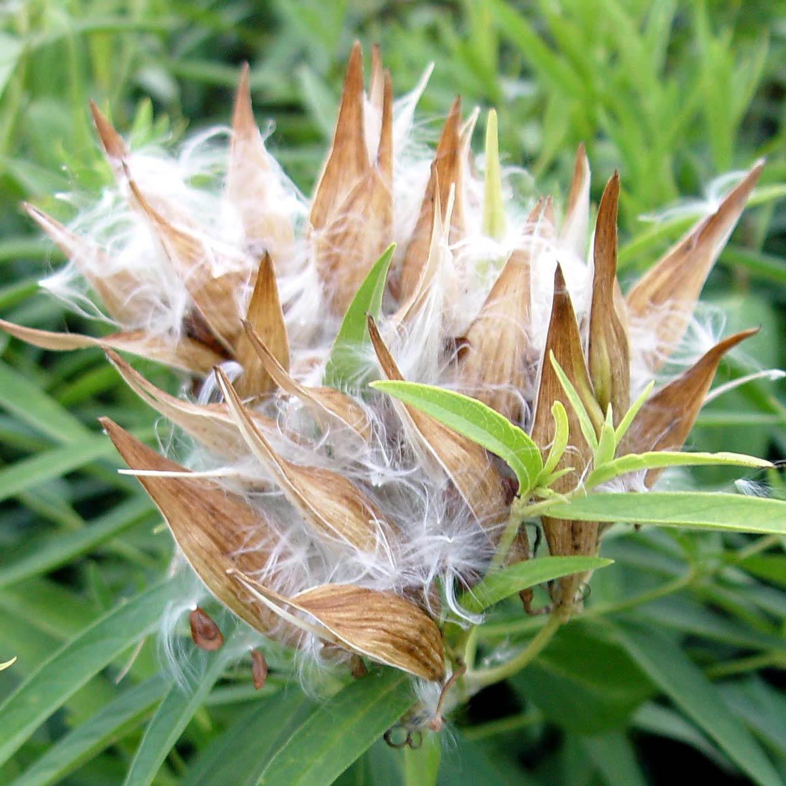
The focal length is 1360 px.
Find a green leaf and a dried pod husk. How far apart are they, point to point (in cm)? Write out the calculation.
Green leaf: at (669, 461), depth ≈ 27.4 cm
Dried pod husk: at (577, 444), depth ≈ 29.0 cm
Offset across the image ≈ 1.7 cm
Depth offset = 29.0 - 27.4 = 1.6 cm
Total distance = sqrt(offset across the image^2 + depth offset^2) = sqrt(1.7^2 + 1.6^2) = 2.3 cm
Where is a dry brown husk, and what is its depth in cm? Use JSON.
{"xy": [685, 274], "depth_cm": 33.0}
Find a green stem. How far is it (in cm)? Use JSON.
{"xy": [517, 659], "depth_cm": 32.6}
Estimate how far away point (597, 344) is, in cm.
29.4
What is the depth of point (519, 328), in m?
0.301
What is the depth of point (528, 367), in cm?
30.5
